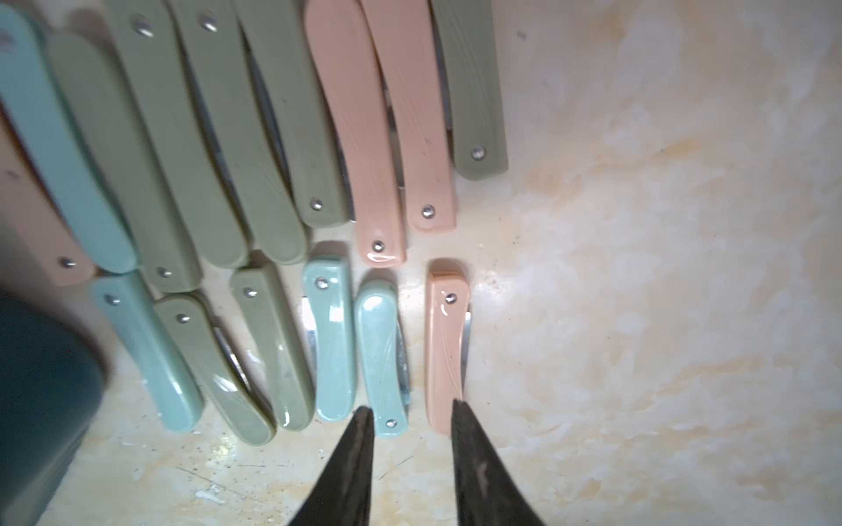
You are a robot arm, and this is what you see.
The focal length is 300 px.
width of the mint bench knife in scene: 2.5 cm
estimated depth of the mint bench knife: 16.2 cm
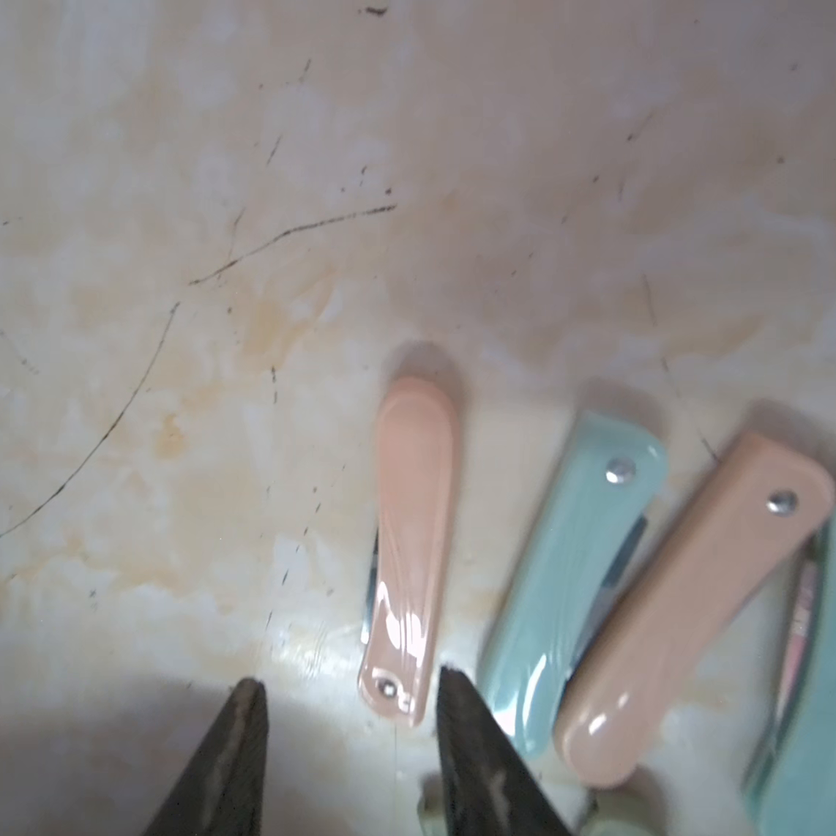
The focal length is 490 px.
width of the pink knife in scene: 2.1 cm
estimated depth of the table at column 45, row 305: 16.8 cm
